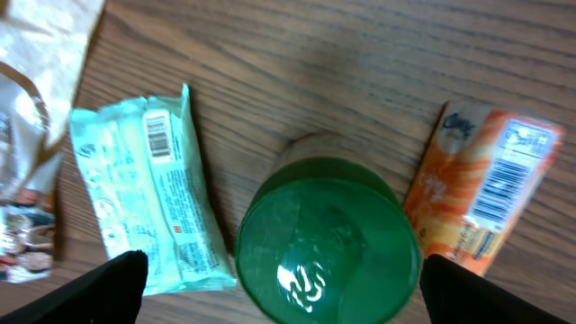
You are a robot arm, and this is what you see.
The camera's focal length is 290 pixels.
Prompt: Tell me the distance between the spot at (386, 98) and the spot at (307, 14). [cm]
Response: 6.4 centimetres.

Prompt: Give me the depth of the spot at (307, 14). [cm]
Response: 16.0 centimetres.

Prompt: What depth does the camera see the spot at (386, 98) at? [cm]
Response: 16.5 centimetres.

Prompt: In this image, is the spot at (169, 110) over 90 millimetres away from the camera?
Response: Yep.

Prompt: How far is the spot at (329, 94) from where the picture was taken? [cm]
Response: 16.9 centimetres.

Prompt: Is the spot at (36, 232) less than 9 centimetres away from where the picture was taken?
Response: Nope.

